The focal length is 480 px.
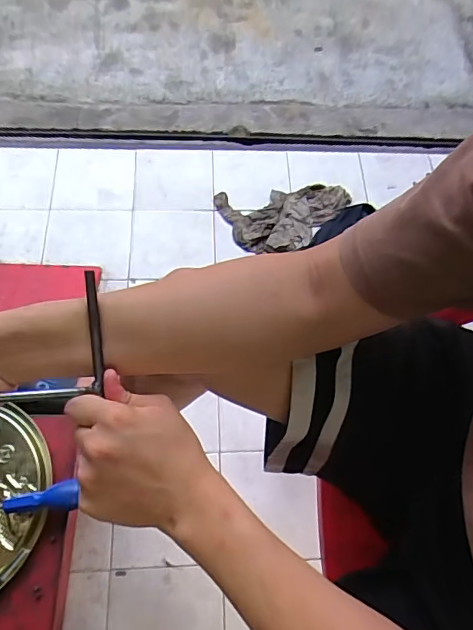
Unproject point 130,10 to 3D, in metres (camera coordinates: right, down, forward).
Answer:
(-0.371, -1.070, 1.750)

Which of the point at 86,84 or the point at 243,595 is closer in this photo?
the point at 243,595

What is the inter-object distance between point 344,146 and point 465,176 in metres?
1.139

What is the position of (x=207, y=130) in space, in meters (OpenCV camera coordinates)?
(-0.081, -0.525, 1.397)

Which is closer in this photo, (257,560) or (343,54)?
(257,560)

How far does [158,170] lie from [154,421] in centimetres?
100.9

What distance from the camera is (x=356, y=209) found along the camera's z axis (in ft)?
3.920

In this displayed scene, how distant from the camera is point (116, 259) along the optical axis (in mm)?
1132

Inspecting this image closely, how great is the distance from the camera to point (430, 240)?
1.006ft

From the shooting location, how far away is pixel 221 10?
1.764m

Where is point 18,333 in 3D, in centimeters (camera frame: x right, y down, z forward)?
(-15.6, 1.4, 34.9)

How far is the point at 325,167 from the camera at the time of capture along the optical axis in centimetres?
127.4

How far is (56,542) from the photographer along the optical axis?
1.875ft

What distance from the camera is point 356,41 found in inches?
64.48

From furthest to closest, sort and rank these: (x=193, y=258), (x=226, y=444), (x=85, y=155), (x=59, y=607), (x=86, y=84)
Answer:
(x=86, y=84)
(x=85, y=155)
(x=193, y=258)
(x=226, y=444)
(x=59, y=607)

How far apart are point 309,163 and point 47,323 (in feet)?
3.503

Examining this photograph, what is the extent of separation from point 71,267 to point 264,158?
0.584 metres

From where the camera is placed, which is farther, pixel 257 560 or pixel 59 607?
pixel 59 607

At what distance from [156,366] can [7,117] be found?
133.4cm

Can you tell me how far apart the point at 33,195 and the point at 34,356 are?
997mm

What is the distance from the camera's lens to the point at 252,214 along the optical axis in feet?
3.954

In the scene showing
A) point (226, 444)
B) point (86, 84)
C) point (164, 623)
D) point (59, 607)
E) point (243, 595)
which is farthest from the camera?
point (86, 84)

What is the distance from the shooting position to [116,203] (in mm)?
1229
